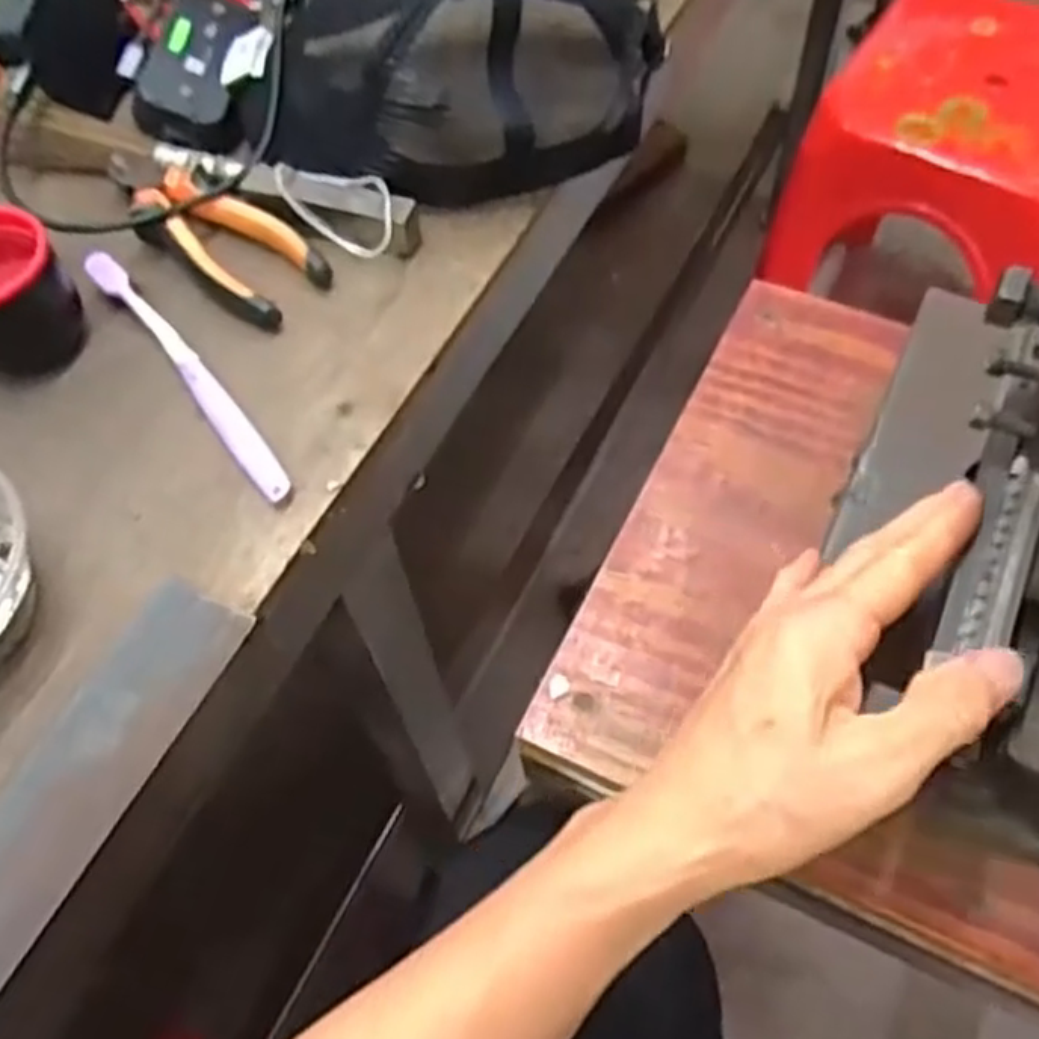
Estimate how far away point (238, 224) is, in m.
0.523
